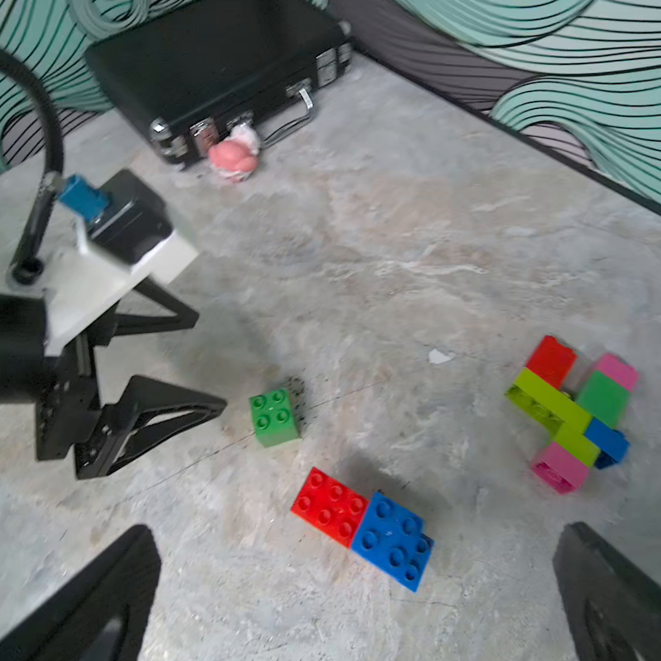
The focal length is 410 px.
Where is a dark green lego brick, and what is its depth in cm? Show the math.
Location: (273, 422)
Edge pixels: (266, 394), (279, 443)
Size in pixels = sqrt((279 - 266)^2 + (443 - 394)^2) = 51 px
Real size ≈ 4.1 cm
Distance from the camera = focal length * real size / size in pixels = 410 * 4.1 / 51 = 33.0 cm
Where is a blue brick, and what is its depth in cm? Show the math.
Location: (391, 543)
Edge pixels: (362, 520), (427, 561)
Size in pixels = sqrt((427 - 362)^2 + (561 - 520)^2) = 77 px
Real size ≈ 4.6 cm
Distance from the camera = focal length * real size / size in pixels = 410 * 4.6 / 77 = 24.5 cm
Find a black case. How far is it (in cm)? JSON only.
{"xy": [209, 67], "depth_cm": 51.6}
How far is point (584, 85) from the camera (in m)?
0.504
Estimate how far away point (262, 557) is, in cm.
32.4
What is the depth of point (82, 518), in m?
0.335
